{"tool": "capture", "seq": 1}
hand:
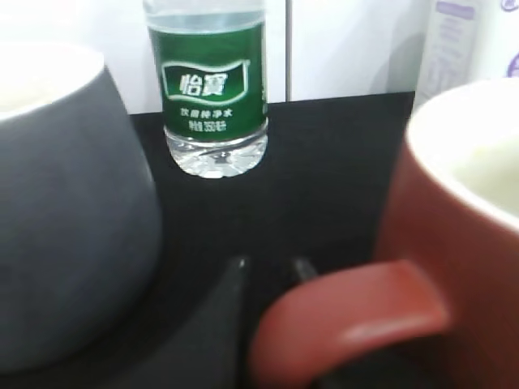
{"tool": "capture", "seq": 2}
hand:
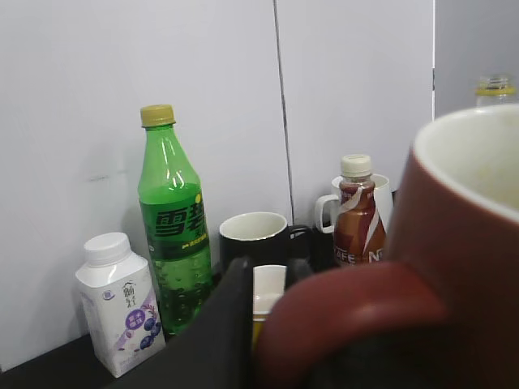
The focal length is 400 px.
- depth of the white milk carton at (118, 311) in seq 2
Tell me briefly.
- It's about 0.368 metres away.
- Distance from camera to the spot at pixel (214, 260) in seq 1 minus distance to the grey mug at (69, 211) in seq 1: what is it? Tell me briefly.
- Looks like 0.057 metres.
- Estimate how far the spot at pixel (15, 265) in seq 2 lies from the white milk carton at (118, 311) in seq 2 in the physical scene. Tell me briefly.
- My estimate is 0.117 metres.
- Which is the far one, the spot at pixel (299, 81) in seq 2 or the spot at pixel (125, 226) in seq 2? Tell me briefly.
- Farther: the spot at pixel (299, 81) in seq 2
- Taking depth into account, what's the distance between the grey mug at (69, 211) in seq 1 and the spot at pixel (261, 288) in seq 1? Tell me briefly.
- roughly 0.077 metres
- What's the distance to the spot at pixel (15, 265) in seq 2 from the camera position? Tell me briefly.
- The depth is 0.393 metres.
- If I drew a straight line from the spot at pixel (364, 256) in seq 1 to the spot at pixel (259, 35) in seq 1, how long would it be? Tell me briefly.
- About 0.115 metres.
